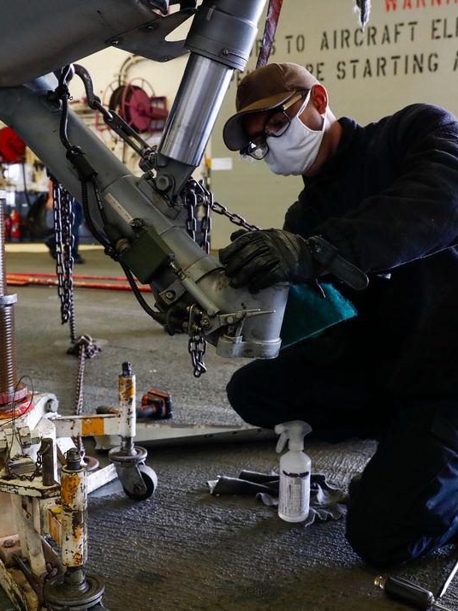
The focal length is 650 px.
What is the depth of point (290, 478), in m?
1.78
